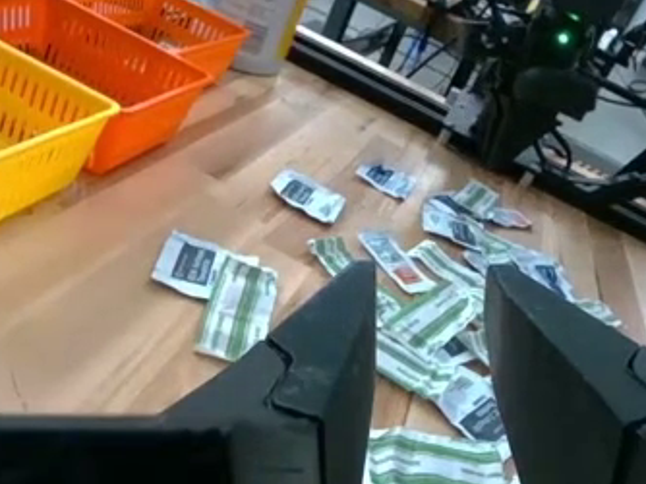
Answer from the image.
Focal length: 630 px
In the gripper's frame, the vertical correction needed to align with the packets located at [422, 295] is 15.6 centimeters down.
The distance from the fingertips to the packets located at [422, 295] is 32.6 centimeters.
